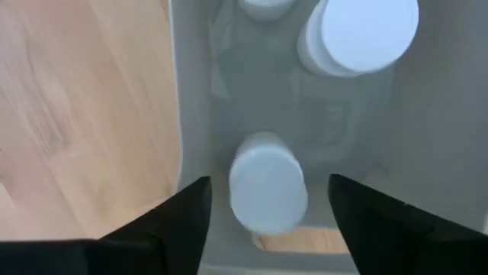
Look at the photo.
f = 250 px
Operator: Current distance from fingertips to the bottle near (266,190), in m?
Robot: 0.004
